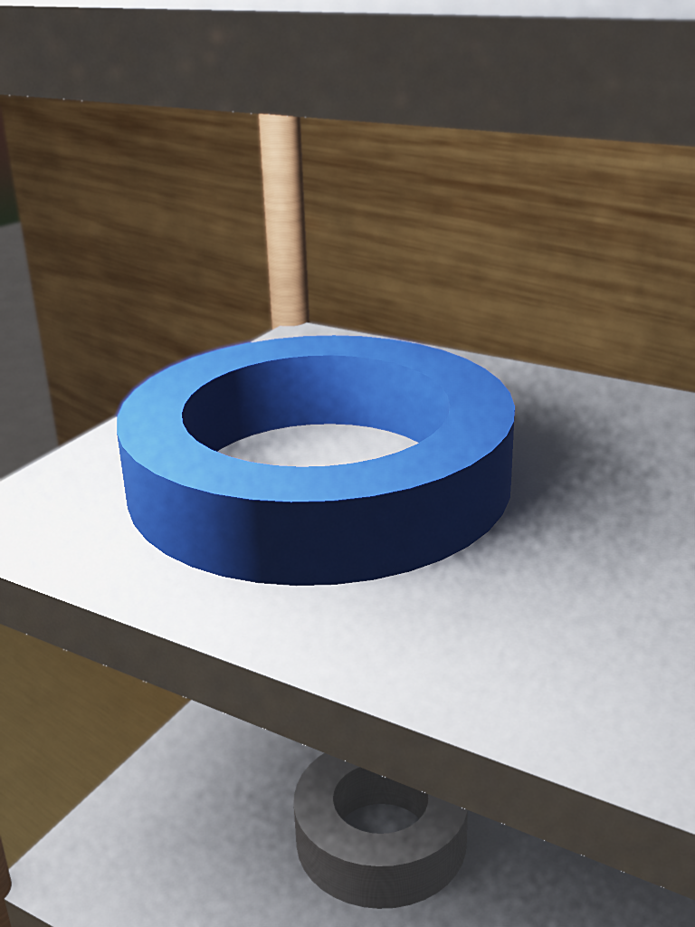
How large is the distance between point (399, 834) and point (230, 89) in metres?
0.250

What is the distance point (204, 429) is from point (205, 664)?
0.098 metres

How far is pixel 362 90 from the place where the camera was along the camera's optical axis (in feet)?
0.543

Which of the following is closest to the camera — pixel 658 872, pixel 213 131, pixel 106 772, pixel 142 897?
pixel 658 872

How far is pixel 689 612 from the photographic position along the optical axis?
25.2 cm

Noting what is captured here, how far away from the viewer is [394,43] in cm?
16.0

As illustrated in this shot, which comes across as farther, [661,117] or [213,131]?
[213,131]

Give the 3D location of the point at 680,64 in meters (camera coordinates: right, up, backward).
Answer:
(0.044, 0.052, -0.141)

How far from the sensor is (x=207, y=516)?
264 millimetres

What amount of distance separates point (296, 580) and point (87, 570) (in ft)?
0.181

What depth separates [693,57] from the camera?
139 millimetres

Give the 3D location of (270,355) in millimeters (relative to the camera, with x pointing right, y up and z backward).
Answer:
(-25, 34, -340)

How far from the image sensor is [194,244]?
1.143m

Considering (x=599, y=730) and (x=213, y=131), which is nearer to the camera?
(x=599, y=730)

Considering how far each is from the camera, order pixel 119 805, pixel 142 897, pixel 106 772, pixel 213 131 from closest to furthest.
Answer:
pixel 142 897, pixel 119 805, pixel 106 772, pixel 213 131

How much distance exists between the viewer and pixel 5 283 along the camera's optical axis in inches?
166.84

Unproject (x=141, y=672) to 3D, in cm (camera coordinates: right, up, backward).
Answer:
(-5.0, -5.0, -25.9)

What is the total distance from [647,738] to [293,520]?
0.094 meters

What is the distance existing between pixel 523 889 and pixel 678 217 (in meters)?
0.558

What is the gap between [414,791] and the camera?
37.3 cm

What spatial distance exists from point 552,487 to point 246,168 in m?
0.813

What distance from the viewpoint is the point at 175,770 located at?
0.400 metres

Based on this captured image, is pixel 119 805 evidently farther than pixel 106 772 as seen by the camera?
No
